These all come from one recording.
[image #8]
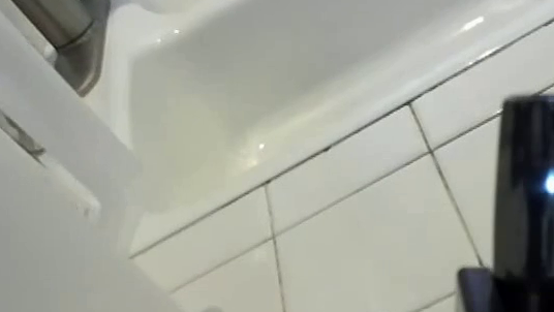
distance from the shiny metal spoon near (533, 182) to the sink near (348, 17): 27.0 inches
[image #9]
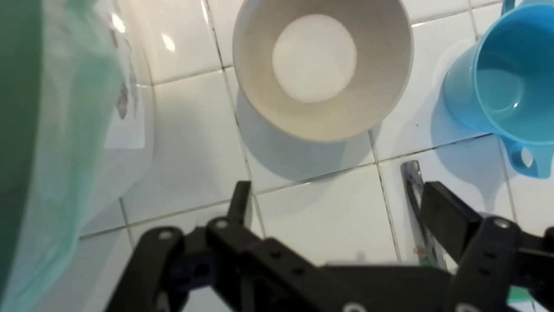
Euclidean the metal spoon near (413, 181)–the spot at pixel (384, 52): 4.5 inches
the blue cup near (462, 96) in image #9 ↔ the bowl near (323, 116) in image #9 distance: 4.2 inches
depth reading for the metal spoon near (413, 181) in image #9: 11.0 inches
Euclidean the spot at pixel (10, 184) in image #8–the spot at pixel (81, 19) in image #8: 23.0 inches
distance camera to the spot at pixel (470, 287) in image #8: 5.9 inches
